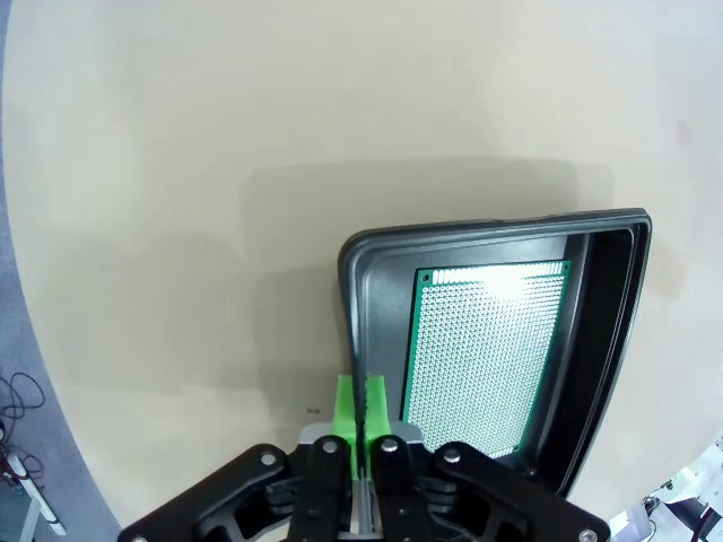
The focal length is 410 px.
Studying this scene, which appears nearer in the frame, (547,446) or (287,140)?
(287,140)

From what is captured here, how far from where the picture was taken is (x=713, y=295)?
0.24 m

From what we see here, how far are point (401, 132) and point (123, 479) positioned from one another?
0.634 feet

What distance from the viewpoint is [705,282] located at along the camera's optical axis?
0.758 ft

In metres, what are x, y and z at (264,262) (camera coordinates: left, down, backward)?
(0.033, -0.005, -0.137)

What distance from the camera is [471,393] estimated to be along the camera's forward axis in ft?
0.55

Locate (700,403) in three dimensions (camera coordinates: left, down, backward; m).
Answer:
(-0.373, 0.140, -0.318)

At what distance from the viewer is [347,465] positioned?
0.10 meters

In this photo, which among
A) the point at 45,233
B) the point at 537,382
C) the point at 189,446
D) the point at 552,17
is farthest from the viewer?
the point at 537,382

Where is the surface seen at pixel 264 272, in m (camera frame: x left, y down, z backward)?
(0.033, -0.001, -0.138)

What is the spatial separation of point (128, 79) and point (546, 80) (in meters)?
0.15

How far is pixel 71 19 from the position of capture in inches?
3.44

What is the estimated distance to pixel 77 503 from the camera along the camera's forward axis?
1.14m

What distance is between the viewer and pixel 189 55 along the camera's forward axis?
10.5 cm

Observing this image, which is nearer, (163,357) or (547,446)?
(163,357)

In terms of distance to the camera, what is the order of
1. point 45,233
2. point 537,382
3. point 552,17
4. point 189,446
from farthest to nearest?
point 537,382 → point 189,446 → point 552,17 → point 45,233

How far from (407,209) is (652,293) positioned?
18.0cm

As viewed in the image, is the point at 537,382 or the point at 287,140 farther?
the point at 537,382

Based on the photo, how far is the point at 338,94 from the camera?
12.3 cm

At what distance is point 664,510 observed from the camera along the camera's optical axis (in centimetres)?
82.0

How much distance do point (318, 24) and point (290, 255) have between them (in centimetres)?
7.9

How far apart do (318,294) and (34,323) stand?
0.11m

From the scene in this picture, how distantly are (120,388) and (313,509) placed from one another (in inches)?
3.94
